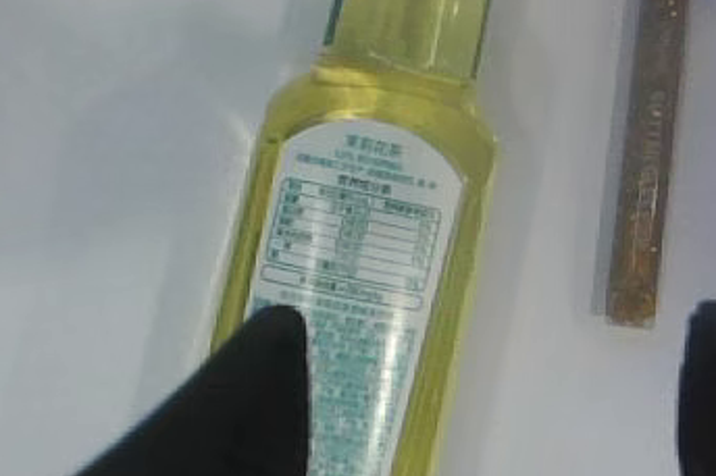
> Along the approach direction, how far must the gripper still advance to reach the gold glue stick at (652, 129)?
approx. 17.4 centimeters
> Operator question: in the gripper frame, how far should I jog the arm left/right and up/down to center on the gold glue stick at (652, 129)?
4.7 centimeters right, then 4.0 centimeters down
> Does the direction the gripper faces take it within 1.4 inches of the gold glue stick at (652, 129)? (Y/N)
N
